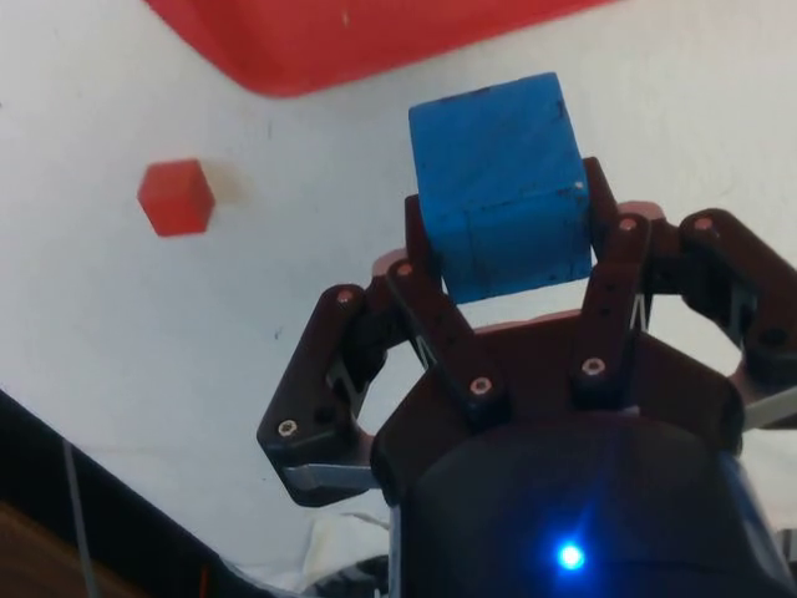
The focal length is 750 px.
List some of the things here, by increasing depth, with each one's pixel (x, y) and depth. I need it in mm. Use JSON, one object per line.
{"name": "red plastic tray", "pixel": [277, 47], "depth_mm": 364}
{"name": "small red cube", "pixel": [177, 198], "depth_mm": 404}

